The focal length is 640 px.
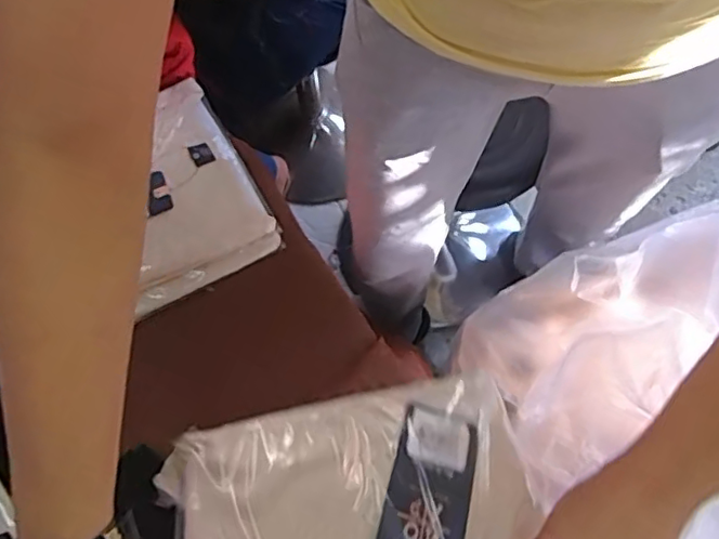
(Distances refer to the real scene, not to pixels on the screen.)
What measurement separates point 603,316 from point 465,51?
0.425 metres

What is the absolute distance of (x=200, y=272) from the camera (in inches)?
24.71

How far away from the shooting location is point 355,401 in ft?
1.395

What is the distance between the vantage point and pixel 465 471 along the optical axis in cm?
38.4

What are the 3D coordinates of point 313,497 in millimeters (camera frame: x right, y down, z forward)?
(-27, 128, 379)

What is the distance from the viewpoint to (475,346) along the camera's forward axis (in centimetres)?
85.5

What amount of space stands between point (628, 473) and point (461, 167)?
43.0 centimetres

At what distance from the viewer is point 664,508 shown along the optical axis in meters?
0.322

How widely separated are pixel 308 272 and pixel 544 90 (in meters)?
0.280

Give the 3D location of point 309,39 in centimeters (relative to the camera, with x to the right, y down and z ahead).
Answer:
(-7.4, -34.0, 90.4)

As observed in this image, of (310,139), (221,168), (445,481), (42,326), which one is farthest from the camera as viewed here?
(310,139)

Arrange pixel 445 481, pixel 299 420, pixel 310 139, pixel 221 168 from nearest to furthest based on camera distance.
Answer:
pixel 445 481
pixel 299 420
pixel 221 168
pixel 310 139

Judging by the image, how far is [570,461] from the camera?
69.5cm

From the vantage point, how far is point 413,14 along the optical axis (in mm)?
501

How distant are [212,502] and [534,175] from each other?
63.9cm

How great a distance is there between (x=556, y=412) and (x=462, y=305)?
703 millimetres

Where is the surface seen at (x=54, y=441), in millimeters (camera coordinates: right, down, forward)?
(-140, 77, 298)

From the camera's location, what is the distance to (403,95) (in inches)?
22.73

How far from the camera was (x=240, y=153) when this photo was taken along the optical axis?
26.41 inches

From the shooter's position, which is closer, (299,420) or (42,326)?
(42,326)

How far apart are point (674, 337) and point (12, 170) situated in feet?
2.025

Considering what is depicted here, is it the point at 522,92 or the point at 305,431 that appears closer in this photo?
the point at 305,431
